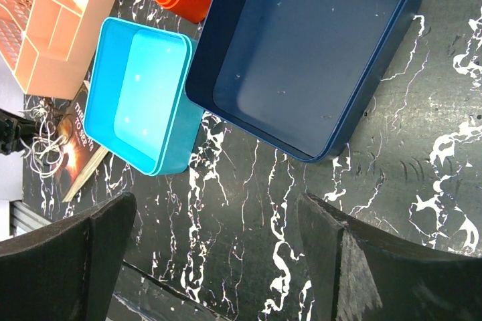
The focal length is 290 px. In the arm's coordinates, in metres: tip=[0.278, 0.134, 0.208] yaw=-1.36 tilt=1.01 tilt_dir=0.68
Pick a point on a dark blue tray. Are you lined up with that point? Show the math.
Dark blue tray: pixel (292, 57)
Where the gripper would land if lowered vertically: (327, 176)
Gap right in the image ~ -0.034 m
Gap up in the image ~ 0.132 m
Image right, in the arm's axes = (cos(yaw), sin(yaw)) = (cos(-1.36), sin(-1.36)) = (0.209, -0.978)
Image up, in the arm's axes = (-sin(yaw), cos(yaw)) = (0.978, 0.209)
Move = gap right * image right + gap up * image up = -0.034 * (0.209, -0.978) + 0.132 * (0.978, 0.209) = (0.122, 0.061) m
Goal = tip + move = (0.278, 0.134) + (0.122, 0.061) = (0.400, 0.195) m
Distance to move = sqrt(0.122**2 + 0.061**2) = 0.136 m
Lined up (within 0.02 m)? 0.136 >= 0.02, so no
